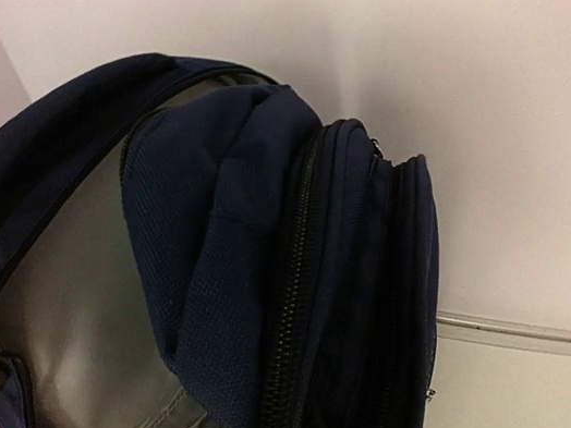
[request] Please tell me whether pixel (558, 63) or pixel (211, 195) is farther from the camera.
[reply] pixel (558, 63)
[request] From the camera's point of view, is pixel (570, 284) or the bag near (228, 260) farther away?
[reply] pixel (570, 284)
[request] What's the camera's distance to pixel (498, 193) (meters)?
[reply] 0.332
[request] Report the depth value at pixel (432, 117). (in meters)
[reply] 0.313
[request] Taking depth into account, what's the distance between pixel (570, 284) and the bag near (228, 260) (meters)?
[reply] 0.456
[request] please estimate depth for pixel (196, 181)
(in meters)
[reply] 0.103
